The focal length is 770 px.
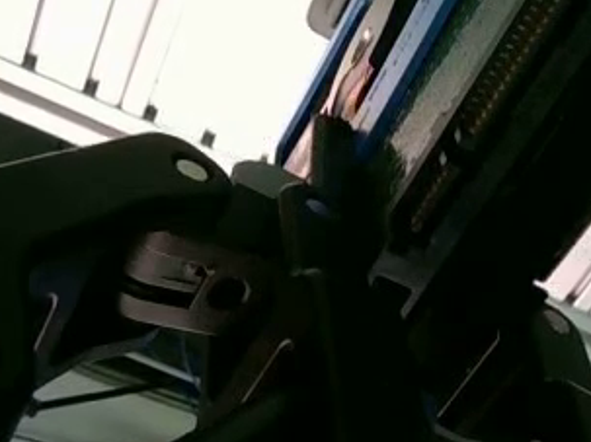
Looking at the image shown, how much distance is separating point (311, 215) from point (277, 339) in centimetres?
2.5

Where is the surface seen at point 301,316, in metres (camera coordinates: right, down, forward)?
(0.001, 0.012, 0.097)

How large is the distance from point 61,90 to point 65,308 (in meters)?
0.428

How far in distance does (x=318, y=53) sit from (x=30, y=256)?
1.322 ft

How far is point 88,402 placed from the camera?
140.7cm

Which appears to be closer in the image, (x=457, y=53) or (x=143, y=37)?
(x=457, y=53)

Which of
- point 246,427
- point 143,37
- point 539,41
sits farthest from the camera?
point 143,37

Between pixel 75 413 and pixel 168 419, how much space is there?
17.7 centimetres

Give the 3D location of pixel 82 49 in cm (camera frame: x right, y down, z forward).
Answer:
(-13.0, -10.5, 48.7)

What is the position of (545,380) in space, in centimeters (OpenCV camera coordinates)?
(3.6, 2.3, 10.8)

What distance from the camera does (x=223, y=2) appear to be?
18.32 inches

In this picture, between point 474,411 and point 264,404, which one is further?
point 474,411

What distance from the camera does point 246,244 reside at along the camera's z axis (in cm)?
11.5

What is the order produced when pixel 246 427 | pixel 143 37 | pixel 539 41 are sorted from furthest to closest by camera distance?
pixel 143 37 → pixel 539 41 → pixel 246 427

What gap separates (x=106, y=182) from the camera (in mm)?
103

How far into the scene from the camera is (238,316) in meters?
0.115

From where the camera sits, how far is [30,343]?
76 mm

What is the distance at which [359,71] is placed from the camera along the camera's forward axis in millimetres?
189

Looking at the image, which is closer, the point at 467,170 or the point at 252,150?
the point at 467,170

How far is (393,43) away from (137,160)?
85 millimetres

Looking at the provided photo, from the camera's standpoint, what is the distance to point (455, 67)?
125 mm

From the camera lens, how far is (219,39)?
47.6 centimetres
